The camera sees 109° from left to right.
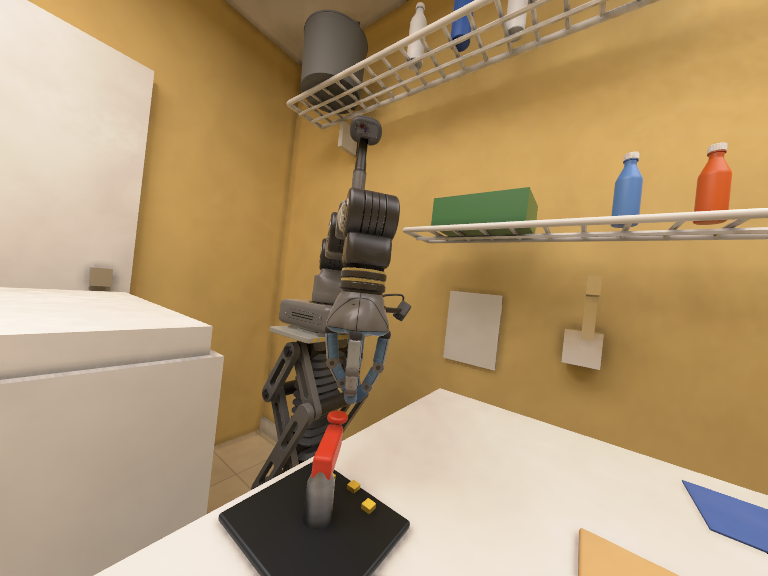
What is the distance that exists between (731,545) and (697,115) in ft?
3.591

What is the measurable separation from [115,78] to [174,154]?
0.339 m

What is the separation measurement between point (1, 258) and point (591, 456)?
1.915 metres

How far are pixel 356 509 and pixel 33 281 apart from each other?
1.596 meters

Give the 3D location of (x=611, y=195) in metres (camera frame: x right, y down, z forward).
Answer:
(0.768, -0.312, 0.923)

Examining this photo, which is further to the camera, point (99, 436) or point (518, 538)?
point (99, 436)

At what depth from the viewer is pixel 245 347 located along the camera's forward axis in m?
1.872

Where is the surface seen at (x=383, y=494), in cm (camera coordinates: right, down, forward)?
(-0.1, 25.3, 33.5)

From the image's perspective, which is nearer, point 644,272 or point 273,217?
point 644,272

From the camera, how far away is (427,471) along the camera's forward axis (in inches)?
15.25

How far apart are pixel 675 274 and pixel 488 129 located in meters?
0.853

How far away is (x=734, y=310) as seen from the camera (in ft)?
2.461

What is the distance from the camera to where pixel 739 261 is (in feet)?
2.463

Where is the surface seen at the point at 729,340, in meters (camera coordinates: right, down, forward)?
(0.950, 0.144, 0.752)

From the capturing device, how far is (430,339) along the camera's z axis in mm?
1277

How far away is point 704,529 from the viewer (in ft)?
1.100

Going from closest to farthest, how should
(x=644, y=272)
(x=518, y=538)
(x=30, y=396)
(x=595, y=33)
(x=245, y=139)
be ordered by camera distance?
1. (x=518, y=538)
2. (x=30, y=396)
3. (x=644, y=272)
4. (x=595, y=33)
5. (x=245, y=139)

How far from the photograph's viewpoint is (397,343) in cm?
138.2

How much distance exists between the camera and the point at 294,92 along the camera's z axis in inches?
78.86

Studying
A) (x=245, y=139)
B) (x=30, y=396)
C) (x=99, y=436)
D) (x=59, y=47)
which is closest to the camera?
(x=30, y=396)

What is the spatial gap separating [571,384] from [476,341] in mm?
345

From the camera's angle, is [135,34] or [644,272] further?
[135,34]

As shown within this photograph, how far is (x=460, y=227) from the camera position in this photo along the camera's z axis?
34.39 inches
